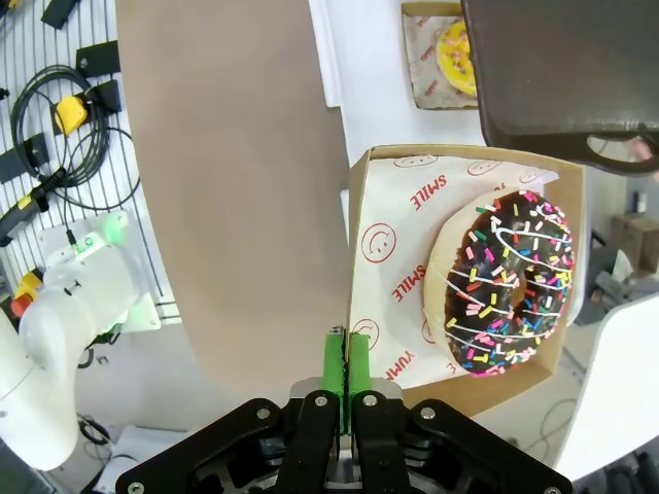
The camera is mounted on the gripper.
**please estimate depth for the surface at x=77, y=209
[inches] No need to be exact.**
It's 23 inches away.

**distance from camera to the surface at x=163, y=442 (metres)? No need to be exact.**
It's roughly 1.65 metres from the lens.

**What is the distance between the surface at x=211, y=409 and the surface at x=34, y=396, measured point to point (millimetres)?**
Straight line: 1505 millimetres.

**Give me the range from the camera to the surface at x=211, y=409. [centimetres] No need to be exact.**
It's about 167 centimetres away.

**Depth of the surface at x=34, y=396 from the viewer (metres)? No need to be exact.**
0.31 metres or so.

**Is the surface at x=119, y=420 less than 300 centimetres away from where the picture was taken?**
yes

